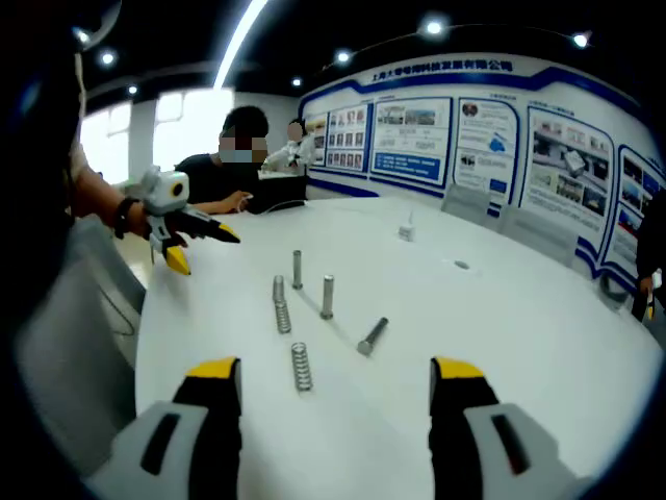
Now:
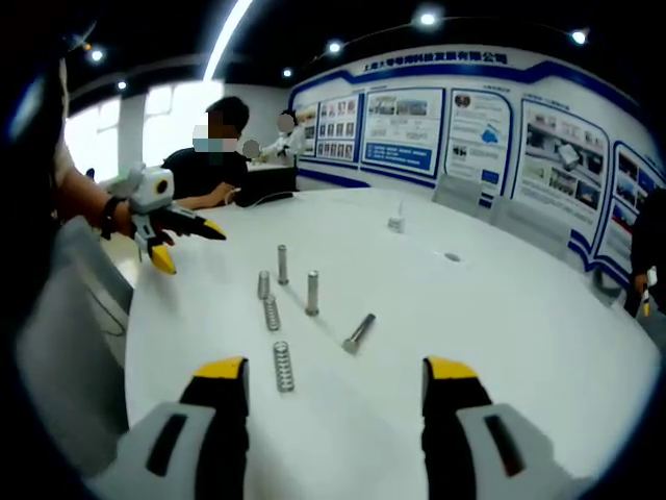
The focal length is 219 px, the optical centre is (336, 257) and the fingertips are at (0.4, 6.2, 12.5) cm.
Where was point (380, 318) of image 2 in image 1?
[392, 322]
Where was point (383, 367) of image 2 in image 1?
[395, 368]
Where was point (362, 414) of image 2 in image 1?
[374, 414]
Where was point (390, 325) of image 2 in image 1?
[402, 328]
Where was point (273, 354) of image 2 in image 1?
[290, 355]
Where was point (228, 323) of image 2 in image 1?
[241, 324]
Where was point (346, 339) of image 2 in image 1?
[360, 341]
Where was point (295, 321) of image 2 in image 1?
[309, 324]
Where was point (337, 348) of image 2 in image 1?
[351, 350]
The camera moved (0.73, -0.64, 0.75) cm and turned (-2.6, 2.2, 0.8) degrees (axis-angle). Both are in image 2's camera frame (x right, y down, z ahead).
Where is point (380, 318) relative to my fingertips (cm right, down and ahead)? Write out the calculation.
Same point in image 1: (392, 322)
Lens distortion: small
Without the rotation = (392, 322) rotated by (2.6, -2.2, -0.8) degrees = (383, 310)
Parallax in y = 310 - 318 = -8 px, too small to triangulate
Estimated depth ≈ 26.5 cm
Right of the camera ≈ 5.5 cm
Down from the camera ≈ 7.7 cm
Offset = (right, down, depth) - fingertips = (5.5, 7.7, 26.5) - (0.4, 6.2, 12.5) = (5.1, 1.5, 14.0) cm
Between the fingers? no
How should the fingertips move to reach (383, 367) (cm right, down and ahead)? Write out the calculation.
Same point in image 1: (395, 368)
Lens distortion: too large to triangulate
Estimated depth ≈ 19.8 cm
Right of the camera ≈ 4.7 cm
Down from the camera ≈ 11.1 cm
Offset = (right, down, depth) - fingertips = (4.7, 11.1, 19.8) - (0.4, 6.2, 12.5) = (4.3, 4.9, 7.3) cm
Between the fingers? no
